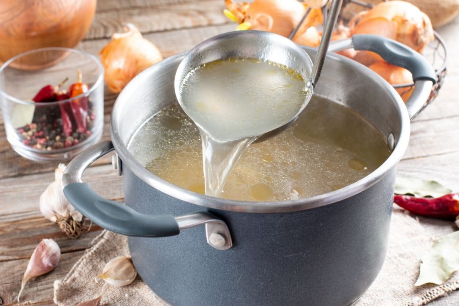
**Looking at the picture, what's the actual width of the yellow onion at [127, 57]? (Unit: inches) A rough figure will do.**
2 inches.

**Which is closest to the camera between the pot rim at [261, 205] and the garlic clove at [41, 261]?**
The pot rim.

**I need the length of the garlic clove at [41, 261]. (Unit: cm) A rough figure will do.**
5 centimeters.

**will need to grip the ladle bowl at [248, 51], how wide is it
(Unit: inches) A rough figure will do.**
4 inches.

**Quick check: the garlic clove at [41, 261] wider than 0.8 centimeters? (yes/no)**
Yes.

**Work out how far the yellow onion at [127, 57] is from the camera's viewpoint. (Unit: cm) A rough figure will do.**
81 centimeters.

